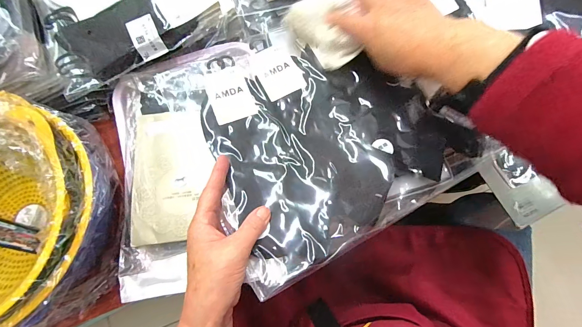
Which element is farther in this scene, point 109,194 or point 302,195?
point 109,194

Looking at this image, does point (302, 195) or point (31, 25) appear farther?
point (31, 25)

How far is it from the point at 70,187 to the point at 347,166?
307 mm

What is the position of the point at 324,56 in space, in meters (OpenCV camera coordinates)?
(0.042, -0.133, 0.358)

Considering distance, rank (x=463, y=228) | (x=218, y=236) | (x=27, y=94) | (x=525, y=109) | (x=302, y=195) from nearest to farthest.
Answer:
(x=525, y=109)
(x=218, y=236)
(x=302, y=195)
(x=27, y=94)
(x=463, y=228)

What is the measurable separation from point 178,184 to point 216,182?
92 millimetres

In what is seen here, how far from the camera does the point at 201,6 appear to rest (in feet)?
1.345

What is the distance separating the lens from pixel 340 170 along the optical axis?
1.022ft

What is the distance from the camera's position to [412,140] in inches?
12.60

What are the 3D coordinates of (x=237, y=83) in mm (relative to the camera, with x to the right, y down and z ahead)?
(-67, -101, 361)

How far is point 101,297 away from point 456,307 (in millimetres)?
516

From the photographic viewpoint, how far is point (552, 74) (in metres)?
0.198

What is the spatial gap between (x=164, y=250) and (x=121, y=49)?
273mm

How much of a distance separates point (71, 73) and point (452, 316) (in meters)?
0.661

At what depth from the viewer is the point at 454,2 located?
0.380 metres

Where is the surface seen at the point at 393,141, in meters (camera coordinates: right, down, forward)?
(0.116, -0.025, 0.324)

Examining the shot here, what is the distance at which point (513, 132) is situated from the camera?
0.722 feet

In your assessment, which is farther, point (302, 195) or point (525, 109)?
point (302, 195)

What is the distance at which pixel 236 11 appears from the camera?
1.348 ft

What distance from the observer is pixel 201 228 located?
0.271 meters

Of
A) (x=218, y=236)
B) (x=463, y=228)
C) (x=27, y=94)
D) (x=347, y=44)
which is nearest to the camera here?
(x=218, y=236)

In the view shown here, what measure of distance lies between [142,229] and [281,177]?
0.587ft

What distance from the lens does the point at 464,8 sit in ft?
1.249
